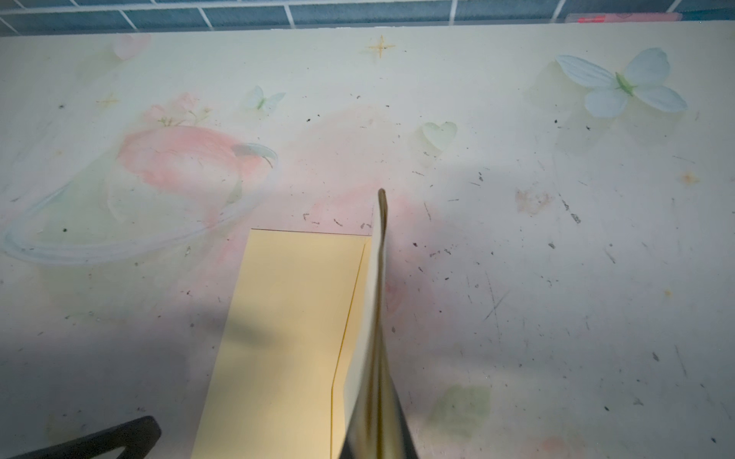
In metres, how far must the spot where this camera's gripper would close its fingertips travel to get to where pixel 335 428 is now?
0.109

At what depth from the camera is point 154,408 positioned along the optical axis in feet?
0.621

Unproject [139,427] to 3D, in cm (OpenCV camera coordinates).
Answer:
(-13.3, 9.9, 14.6)

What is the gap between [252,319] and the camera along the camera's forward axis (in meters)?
0.206

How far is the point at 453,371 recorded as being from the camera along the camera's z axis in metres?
0.182

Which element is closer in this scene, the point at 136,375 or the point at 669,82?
the point at 136,375

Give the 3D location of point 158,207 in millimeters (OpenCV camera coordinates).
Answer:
(-209, -30, 251)

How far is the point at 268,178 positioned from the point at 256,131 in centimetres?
6.0

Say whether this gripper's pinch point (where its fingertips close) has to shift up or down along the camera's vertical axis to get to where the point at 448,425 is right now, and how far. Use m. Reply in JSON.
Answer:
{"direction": "down", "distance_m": 0.064}

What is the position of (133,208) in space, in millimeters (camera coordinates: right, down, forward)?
(-236, -30, 253)

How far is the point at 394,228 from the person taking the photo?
0.223 meters

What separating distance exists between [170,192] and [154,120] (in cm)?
10.2

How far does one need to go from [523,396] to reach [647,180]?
0.665ft

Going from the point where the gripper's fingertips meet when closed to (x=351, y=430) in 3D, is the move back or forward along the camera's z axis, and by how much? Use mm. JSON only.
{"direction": "back", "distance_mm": 26}

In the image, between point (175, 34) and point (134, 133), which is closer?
point (134, 133)

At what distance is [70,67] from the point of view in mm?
338

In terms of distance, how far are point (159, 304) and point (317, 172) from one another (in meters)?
0.171

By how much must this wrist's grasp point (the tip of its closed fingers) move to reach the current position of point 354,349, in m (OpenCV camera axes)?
(-0.013, 0.024, 0.096)

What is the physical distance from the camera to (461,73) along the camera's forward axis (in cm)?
27.9

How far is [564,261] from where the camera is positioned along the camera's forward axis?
203mm

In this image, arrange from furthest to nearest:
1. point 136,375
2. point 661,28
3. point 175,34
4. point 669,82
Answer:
point 175,34 → point 661,28 → point 669,82 → point 136,375

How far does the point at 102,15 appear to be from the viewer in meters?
0.379

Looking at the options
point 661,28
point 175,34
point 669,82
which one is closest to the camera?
point 669,82

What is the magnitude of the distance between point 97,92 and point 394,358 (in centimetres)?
45.3

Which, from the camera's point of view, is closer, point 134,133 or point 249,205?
point 249,205

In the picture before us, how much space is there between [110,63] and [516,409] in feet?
1.848

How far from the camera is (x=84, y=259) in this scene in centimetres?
23.8
